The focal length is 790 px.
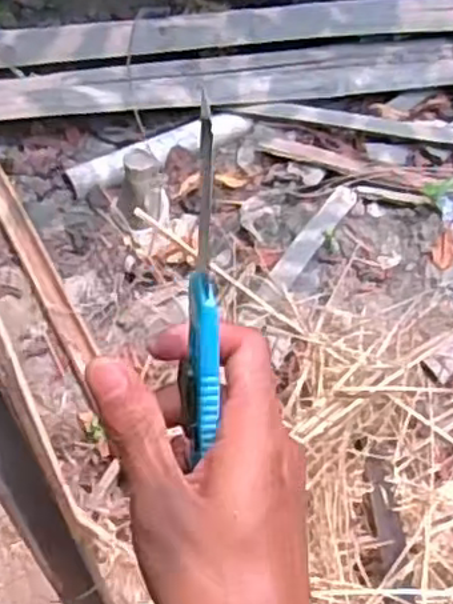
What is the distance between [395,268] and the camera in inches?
39.92

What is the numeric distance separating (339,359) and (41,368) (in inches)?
13.51

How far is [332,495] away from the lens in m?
0.727

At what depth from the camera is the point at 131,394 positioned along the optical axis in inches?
10.85

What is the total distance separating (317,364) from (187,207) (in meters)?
0.380

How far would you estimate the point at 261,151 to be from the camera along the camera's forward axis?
111.5cm

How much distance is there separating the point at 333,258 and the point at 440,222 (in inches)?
6.07

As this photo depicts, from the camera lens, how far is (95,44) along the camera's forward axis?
1180mm

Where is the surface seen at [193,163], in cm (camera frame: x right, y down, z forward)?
(-4.6, -18.8, 112.0)

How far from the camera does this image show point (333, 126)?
1149 mm

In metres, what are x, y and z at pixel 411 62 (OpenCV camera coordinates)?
(0.268, -0.346, 1.218)

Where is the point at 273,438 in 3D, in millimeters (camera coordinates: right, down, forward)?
(17, 49, 281)

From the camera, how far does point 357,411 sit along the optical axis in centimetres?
74.5

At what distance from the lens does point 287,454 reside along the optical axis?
0.282 meters

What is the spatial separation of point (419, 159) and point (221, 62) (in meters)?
0.315

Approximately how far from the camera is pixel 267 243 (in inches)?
40.95
